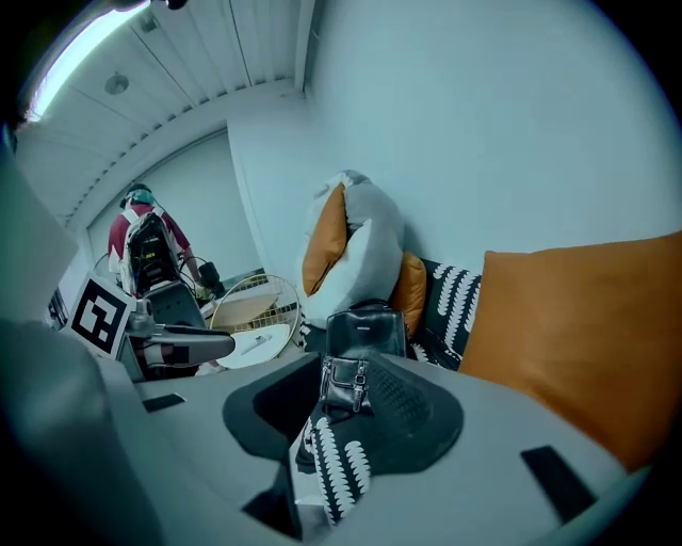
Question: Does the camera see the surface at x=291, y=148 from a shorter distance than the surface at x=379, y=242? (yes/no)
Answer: no

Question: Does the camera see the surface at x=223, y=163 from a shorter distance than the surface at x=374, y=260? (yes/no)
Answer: no

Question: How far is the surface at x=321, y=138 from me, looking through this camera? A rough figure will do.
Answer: It's about 5 ft away.

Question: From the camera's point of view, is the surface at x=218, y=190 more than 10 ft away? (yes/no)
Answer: no

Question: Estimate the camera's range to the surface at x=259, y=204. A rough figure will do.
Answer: Estimated at 5 ft.

